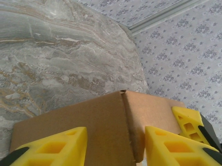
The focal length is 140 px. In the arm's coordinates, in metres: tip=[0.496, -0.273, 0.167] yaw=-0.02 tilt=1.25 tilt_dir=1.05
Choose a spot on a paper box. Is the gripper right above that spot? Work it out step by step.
Paper box: pixel (104, 121)
Going straight down, the gripper lands at: (114, 134)
Gap right in the image ≈ -0.006 m
Gap up in the image ≈ 0.008 m
Image right, in the arm's axes = (cos(yaw), sin(yaw)) = (cos(-0.02), sin(-0.02)) = (1.000, -0.020)
Image up, in the arm's axes = (-sin(yaw), cos(yaw)) = (0.020, 1.000)
Move = gap right × image right + gap up × image up = -0.006 × (1.000, -0.020) + 0.008 × (0.020, 1.000) = (-0.006, 0.008) m
Goal = tip + move = (0.496, -0.273) + (-0.006, 0.008) = (0.490, -0.265) m
Distance to move = √((-0.006)² + 0.008²) = 0.010 m
Lined up (within 0.02 m)? 0.010 < 0.02, so yes
